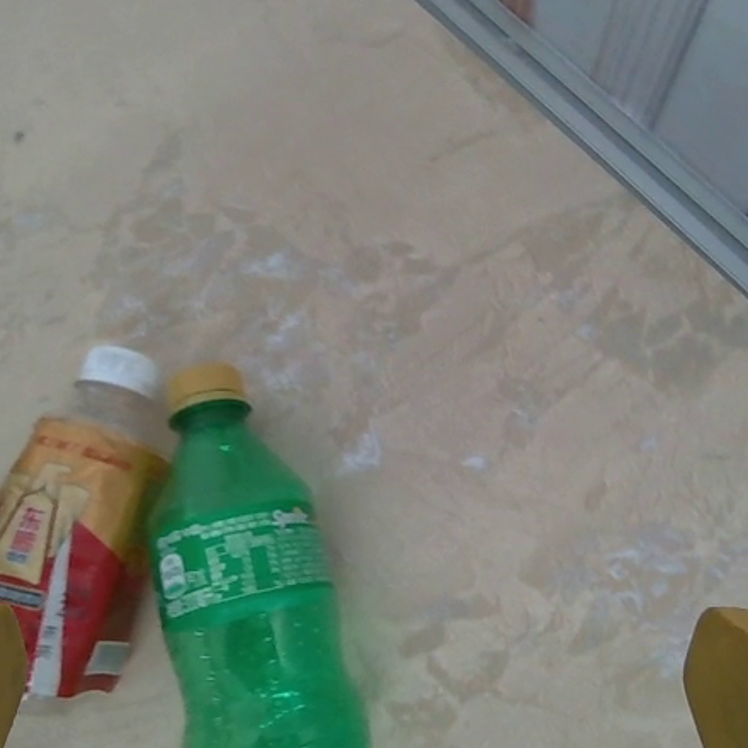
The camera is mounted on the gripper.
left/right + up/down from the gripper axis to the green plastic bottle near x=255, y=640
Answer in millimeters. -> 31 mm left; 91 mm down
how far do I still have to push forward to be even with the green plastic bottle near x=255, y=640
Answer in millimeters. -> 85 mm
